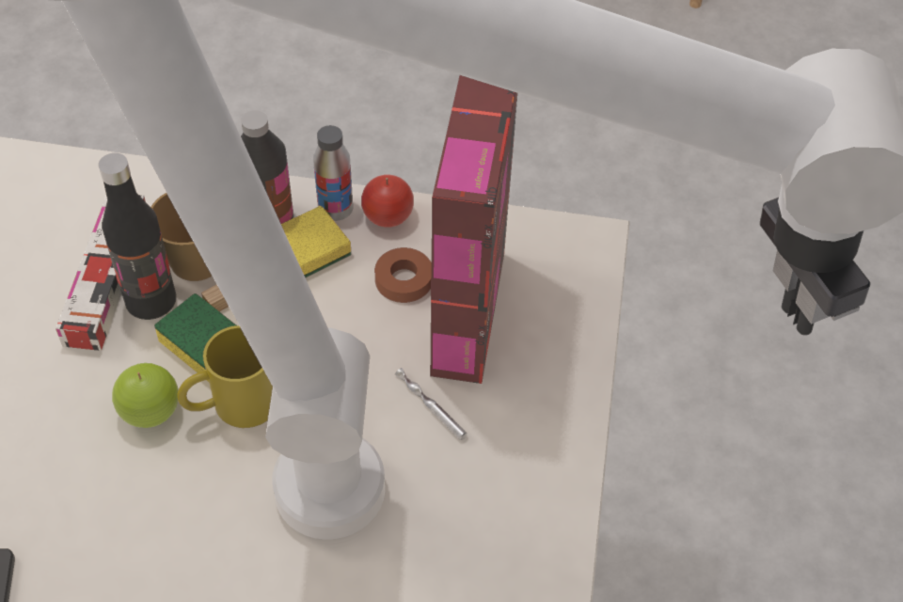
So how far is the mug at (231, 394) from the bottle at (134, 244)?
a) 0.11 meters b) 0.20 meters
b

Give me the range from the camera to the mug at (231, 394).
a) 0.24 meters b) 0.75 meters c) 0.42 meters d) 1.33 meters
d

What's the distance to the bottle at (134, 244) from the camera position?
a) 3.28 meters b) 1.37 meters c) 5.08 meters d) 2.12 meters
b

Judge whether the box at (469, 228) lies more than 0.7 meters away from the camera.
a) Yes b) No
a

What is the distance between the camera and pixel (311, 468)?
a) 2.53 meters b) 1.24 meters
b

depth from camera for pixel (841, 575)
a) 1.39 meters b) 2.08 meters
b

